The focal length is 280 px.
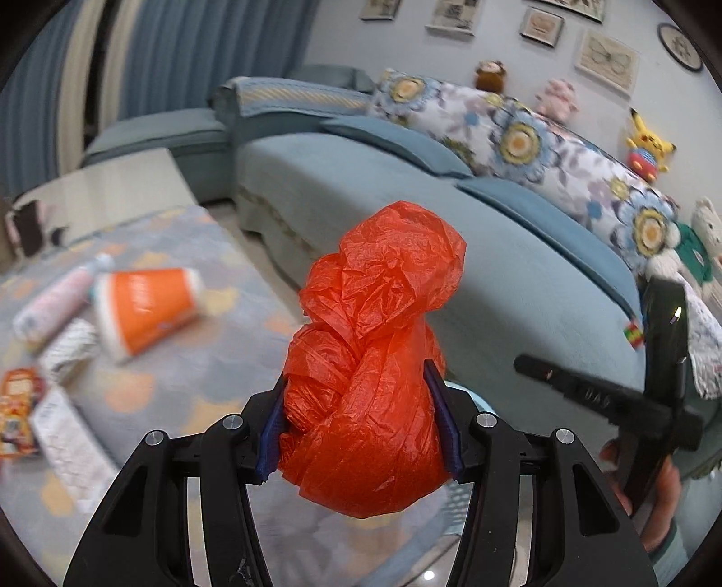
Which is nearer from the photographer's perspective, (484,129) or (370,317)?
(370,317)

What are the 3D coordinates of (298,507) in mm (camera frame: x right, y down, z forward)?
(-46, 153, 159)

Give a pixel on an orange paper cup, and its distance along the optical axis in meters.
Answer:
(145, 312), 0.203 meters

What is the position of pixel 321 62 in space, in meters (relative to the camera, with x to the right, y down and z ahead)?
(-0.307, -1.855, 1.578)

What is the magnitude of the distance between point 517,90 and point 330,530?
4.987 feet

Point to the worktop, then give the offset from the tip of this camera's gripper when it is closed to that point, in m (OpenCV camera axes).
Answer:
(217,361), offset (-0.136, 0.025, 0.104)

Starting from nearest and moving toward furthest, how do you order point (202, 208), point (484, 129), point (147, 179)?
point (202, 208) < point (147, 179) < point (484, 129)

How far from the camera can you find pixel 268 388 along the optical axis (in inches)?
9.06

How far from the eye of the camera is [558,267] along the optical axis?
0.538 metres

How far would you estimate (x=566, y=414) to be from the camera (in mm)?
366

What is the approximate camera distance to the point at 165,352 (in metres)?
0.221

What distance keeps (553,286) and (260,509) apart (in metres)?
0.604

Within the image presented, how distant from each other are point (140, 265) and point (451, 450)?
1.343 feet

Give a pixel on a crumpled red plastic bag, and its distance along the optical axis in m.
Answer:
(375, 361), 0.095 m

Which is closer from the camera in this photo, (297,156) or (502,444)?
(502,444)

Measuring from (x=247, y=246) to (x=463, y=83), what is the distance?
1310 mm

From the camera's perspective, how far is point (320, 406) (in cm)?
8.9

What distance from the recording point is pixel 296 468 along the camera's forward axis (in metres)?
0.079

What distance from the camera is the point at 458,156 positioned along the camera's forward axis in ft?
2.997

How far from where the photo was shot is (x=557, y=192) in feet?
2.259

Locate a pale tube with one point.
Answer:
(59, 298)
